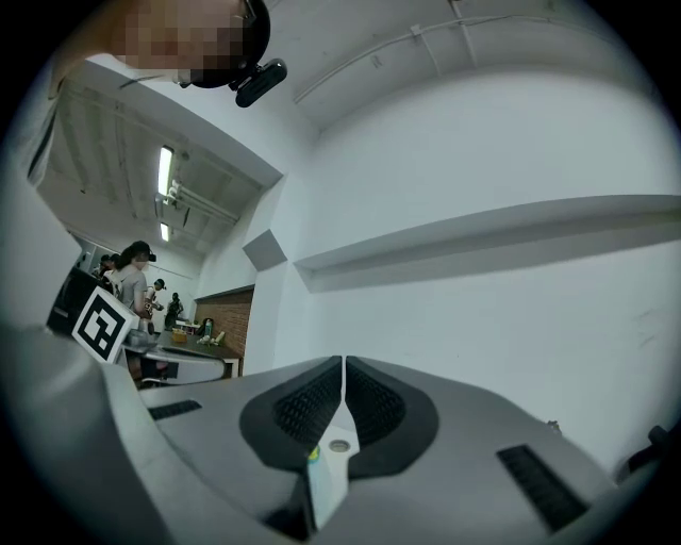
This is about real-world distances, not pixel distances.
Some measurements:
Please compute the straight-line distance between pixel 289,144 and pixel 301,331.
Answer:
About 150 cm.
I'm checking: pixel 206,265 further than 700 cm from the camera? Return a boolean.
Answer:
False
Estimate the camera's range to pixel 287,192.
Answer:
About 95 cm.
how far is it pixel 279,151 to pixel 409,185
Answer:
About 107 cm.
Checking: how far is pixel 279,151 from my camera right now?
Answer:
About 103 cm.
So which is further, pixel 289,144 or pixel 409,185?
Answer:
Pixel 289,144.
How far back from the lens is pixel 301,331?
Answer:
About 86 cm.
